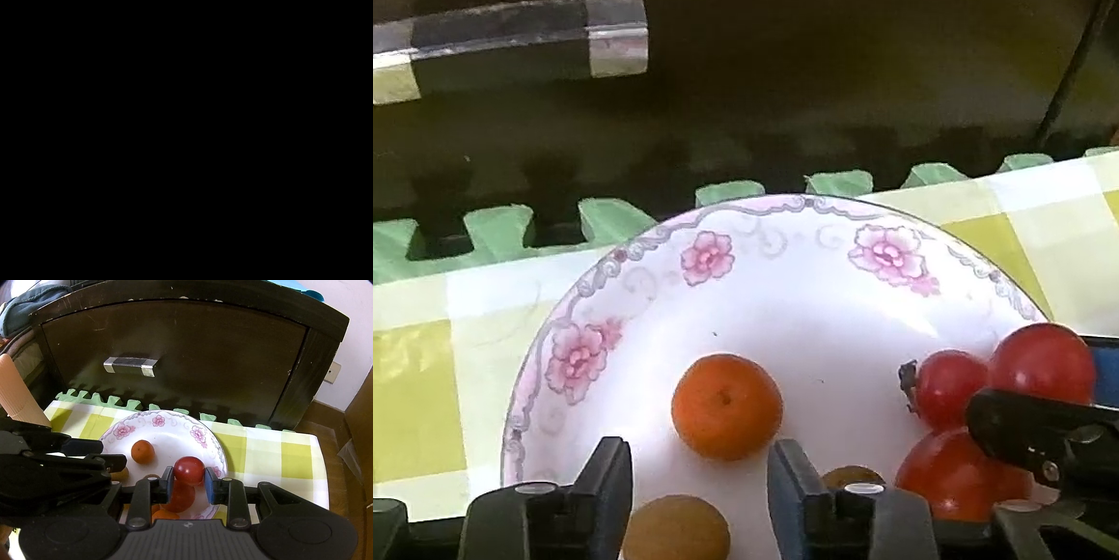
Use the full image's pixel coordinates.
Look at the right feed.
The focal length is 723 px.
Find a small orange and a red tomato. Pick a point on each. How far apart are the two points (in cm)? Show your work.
Small orange: pixel (726, 407), depth ≈ 20.7 cm
Red tomato: pixel (1045, 363), depth ≈ 16.4 cm
Gap across the image ≈ 7.9 cm
Depth gap = 20.7 − 16.4 = 4.3 cm
Distance = √(gap across the image² + depth gap²) = √(7.9² + 4.3²) = 9.0 cm
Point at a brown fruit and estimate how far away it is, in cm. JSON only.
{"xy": [678, 539], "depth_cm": 18.7}
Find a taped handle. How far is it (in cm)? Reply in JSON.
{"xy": [504, 48], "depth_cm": 19.8}
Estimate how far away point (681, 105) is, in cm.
25.2
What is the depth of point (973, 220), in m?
0.281
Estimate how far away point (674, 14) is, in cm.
22.0
